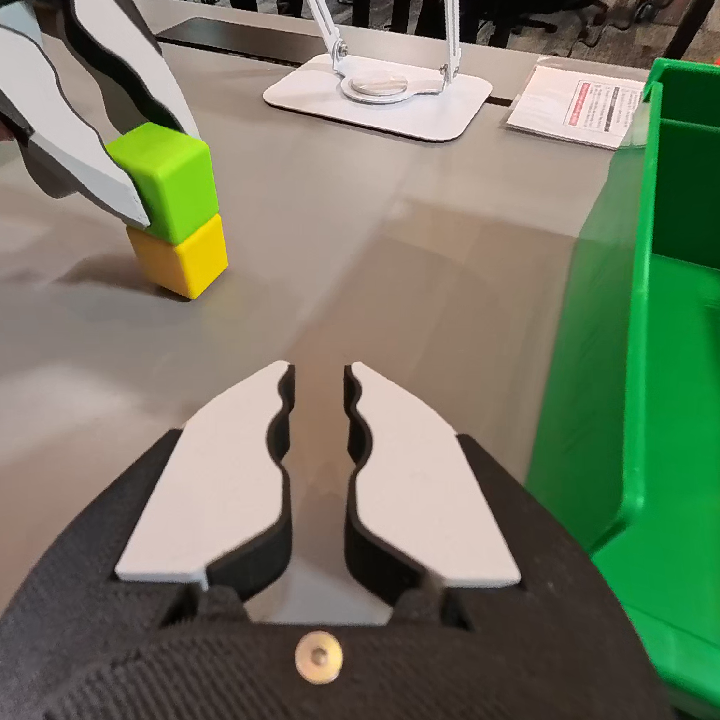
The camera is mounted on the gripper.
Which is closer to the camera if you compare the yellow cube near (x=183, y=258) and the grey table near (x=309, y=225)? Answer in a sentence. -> Comparing the yellow cube near (x=183, y=258) and the grey table near (x=309, y=225), the smaller distance from the camera belongs to the yellow cube.
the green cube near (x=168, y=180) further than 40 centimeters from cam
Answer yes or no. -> no
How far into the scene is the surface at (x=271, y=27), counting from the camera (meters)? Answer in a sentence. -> The camera sees the surface at (x=271, y=27) at a depth of 0.610 meters.
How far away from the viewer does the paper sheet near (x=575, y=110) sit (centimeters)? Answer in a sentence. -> From the lens, the paper sheet near (x=575, y=110) is about 45.9 centimeters away.
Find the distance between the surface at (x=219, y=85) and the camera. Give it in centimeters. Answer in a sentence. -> From the viewpoint of this photo, the surface at (x=219, y=85) is 47.0 centimeters away.
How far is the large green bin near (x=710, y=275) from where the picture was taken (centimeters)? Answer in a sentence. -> The z-distance from the camera to the large green bin near (x=710, y=275) is 29.8 centimeters.
